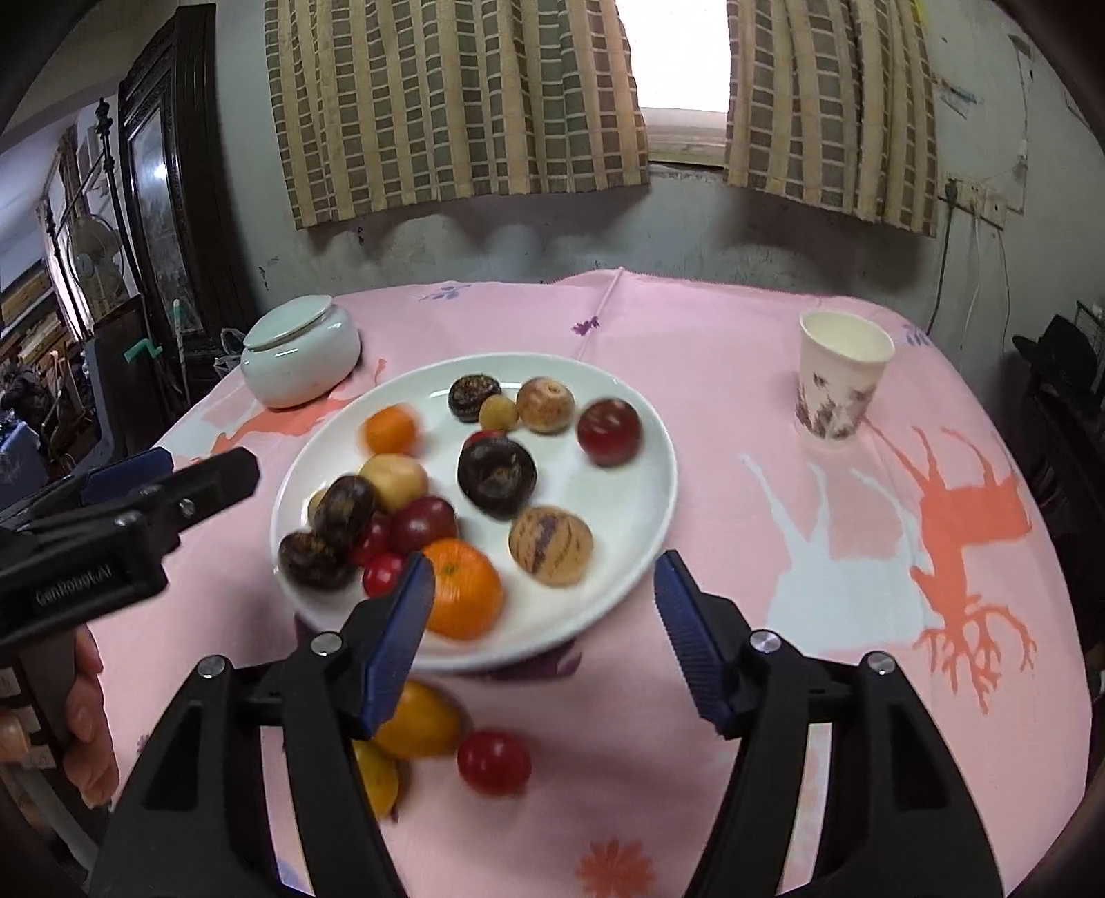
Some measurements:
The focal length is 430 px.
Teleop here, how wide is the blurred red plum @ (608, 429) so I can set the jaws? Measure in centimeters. ~4.0 centimeters.
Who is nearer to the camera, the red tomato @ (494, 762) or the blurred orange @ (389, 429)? The red tomato.
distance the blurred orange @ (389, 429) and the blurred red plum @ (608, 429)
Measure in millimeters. ~141 millimeters.
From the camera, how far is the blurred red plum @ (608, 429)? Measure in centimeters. ~25.3 centimeters.
